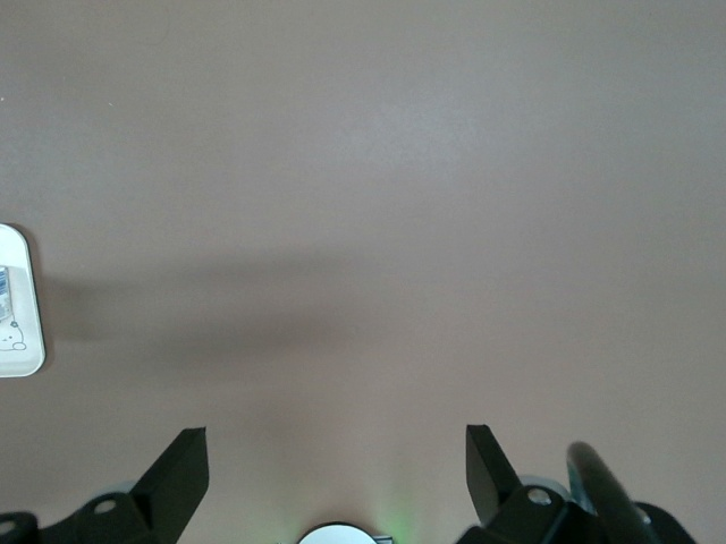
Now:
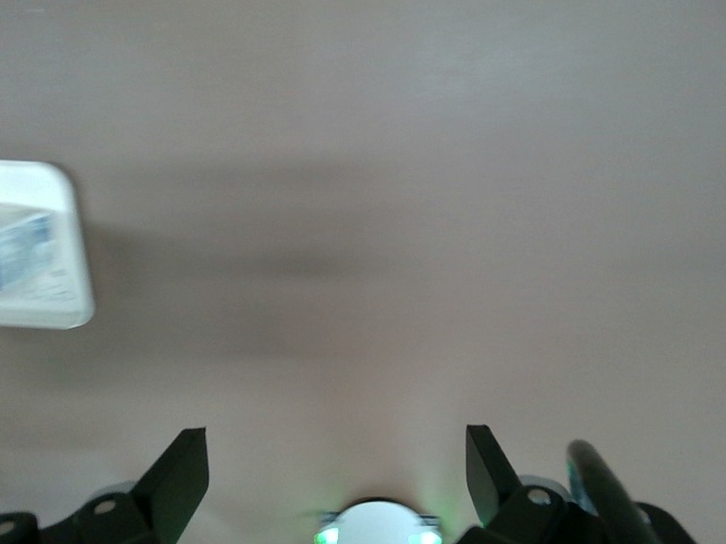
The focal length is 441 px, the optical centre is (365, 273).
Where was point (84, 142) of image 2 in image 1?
[38, 204]
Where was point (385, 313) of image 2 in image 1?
[318, 335]
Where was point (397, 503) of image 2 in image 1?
[353, 526]
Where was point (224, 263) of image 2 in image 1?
[168, 303]
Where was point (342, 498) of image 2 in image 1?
[297, 529]
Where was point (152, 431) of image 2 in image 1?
[104, 480]
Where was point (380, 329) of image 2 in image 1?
[316, 351]
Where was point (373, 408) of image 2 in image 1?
[318, 430]
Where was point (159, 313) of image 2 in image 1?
[109, 356]
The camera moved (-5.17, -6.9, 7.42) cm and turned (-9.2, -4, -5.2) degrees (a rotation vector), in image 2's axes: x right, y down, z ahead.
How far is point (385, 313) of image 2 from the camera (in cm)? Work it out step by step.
Match in image 1: (318, 335)
Lens distortion: small
Corrected for the turn = (318, 335) rotated by (9.2, 4, 5.2) degrees = (347, 261)
Parallax in y = 261 − 313 = -52 px
Pixels from centre = 261 − 273 = -12 px
Depth = (focal length × move down − pixels from centre × move ahead) / parallax = (441 × (-6.9) − (-12) × 7.42) / (-52) = (-3042.9 − (-89.04)) / (-52) = -2953.86 / (-52) = 56.8 cm
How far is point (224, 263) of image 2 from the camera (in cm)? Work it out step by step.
Match in image 1: (168, 303)
Lens distortion: small
Corrected for the turn = (168, 303) rotated by (9.2, 4, 5.2) degrees = (204, 216)
Parallax in y = 216 − 263 = -47 px
Pixels from centre = 216 − 273 = -57 px
Depth = (focal length × move down − pixels from centre × move ahead) / parallax = (441 × (-6.9) − (-57) × 7.42) / (-47) = (-3042.9 − (-422.94)) / (-47) = -2619.96 / (-47) = 55.7 cm
